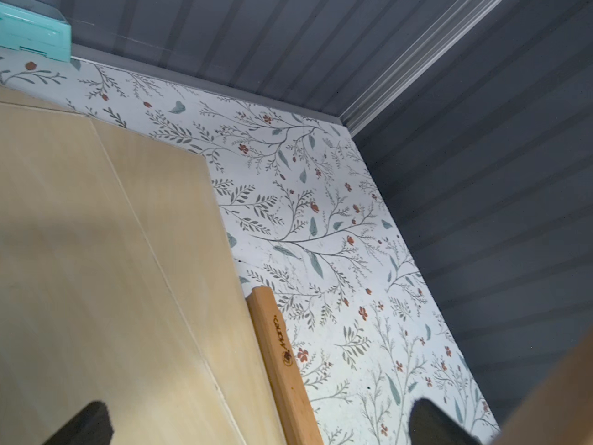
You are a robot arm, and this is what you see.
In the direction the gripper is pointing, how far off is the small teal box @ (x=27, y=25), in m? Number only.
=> 0.244
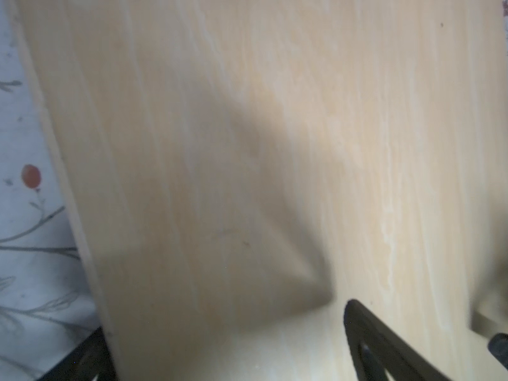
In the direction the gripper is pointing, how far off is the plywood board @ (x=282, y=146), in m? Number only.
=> 0.031
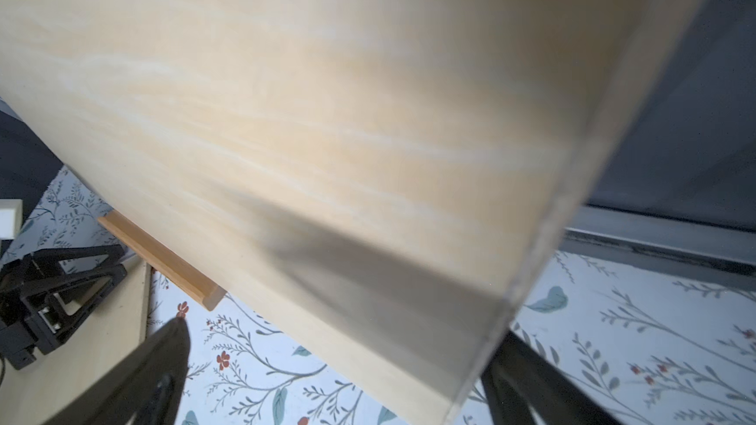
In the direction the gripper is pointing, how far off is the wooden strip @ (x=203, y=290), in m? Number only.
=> 0.139
